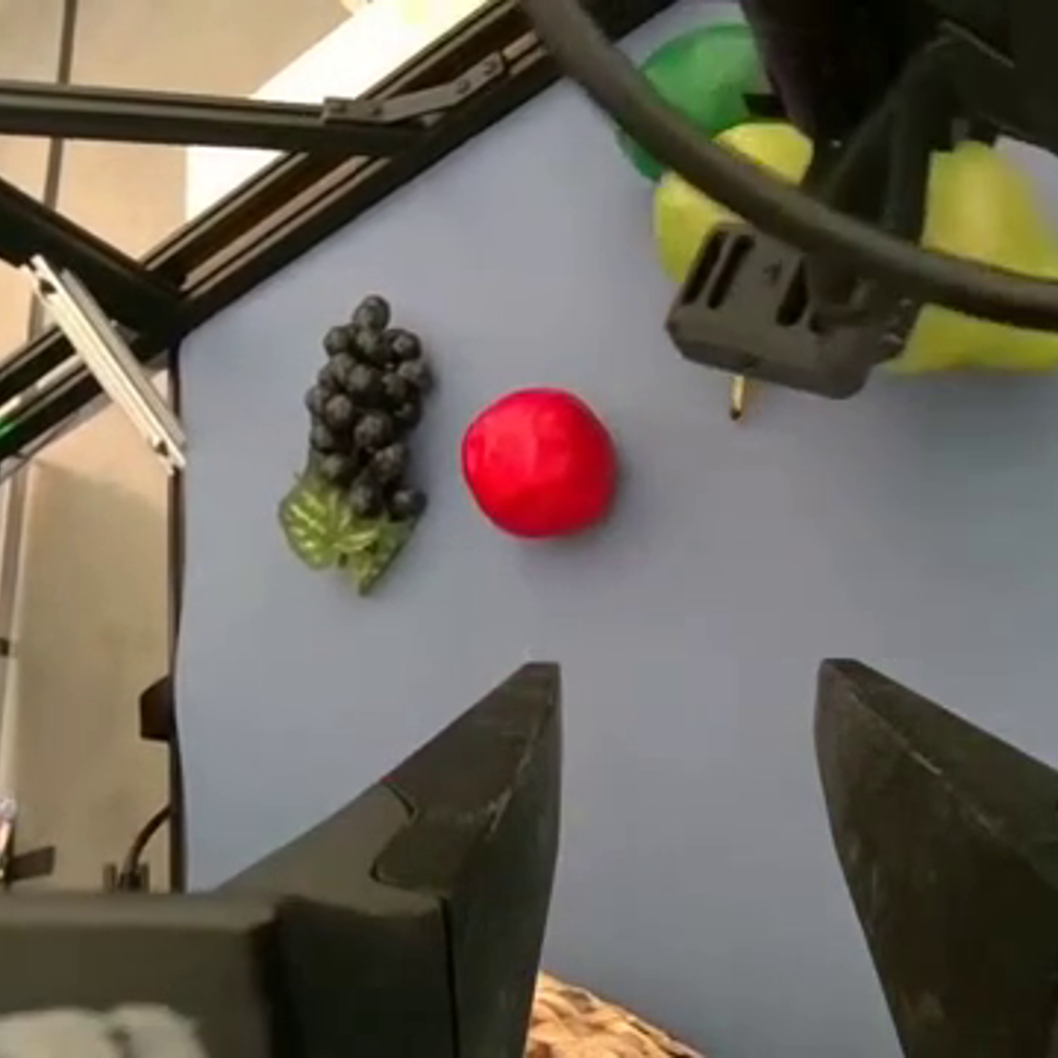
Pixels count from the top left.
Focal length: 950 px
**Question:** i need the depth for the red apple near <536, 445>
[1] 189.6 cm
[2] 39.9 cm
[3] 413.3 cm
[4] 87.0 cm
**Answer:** [2] 39.9 cm

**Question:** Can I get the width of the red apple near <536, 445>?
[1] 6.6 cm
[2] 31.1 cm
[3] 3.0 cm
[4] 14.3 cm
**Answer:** [1] 6.6 cm

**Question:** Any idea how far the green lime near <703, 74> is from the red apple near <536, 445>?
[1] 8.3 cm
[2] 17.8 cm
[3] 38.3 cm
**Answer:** [2] 17.8 cm

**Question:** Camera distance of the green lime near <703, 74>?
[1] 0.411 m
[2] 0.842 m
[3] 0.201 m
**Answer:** [1] 0.411 m

